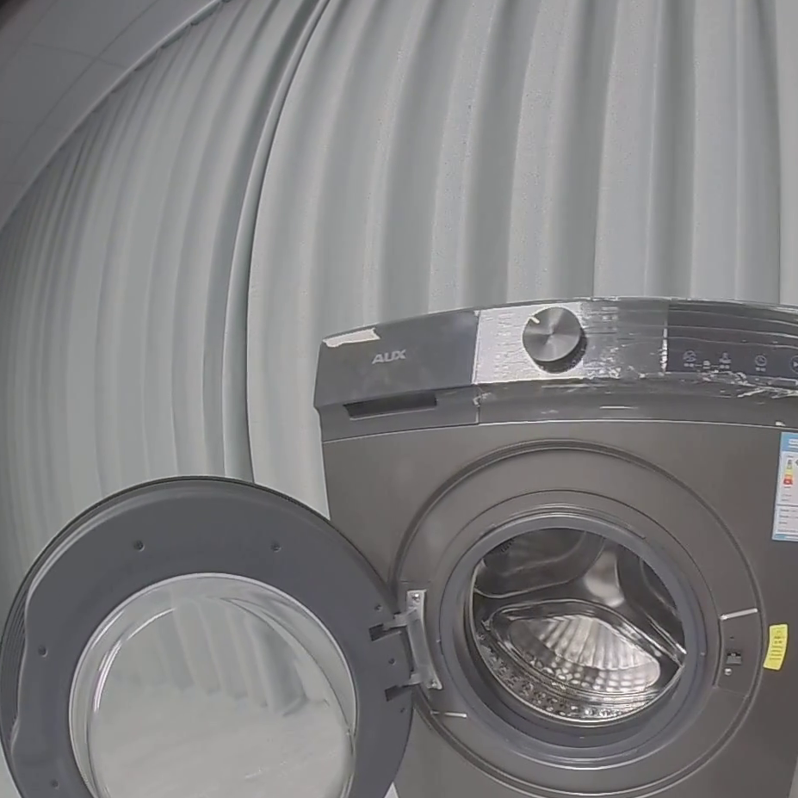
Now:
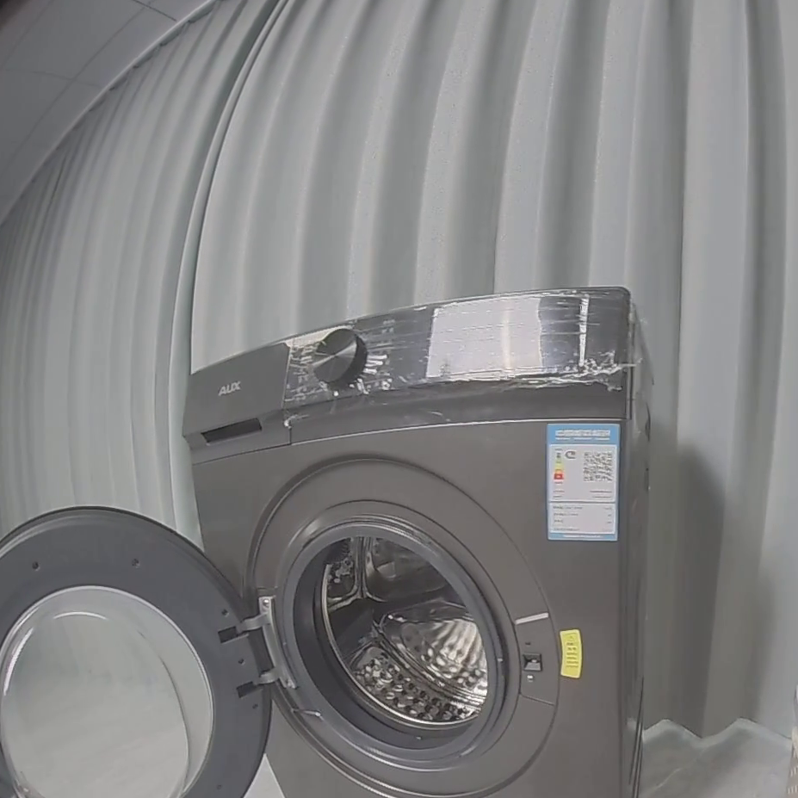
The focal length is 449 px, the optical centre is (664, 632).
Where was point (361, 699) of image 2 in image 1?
[508, 699]
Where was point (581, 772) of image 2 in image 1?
[760, 760]
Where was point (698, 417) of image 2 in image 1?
hidden
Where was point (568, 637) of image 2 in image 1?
[776, 631]
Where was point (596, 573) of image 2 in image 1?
out of view
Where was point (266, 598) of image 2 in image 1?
[416, 592]
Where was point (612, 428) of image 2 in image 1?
out of view
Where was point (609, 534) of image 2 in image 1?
out of view
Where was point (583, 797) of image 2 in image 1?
[756, 784]
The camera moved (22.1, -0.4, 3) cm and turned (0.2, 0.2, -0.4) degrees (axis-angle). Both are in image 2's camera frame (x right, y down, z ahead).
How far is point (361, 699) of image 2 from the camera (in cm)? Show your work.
Same point in image 1: (508, 699)
Lens distortion: too large to triangulate
Estimated depth ~ 57.9 cm
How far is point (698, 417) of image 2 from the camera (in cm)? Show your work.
Same point in image 1: hidden, so can't triangulate
Estimated depth ~ 89.4 cm
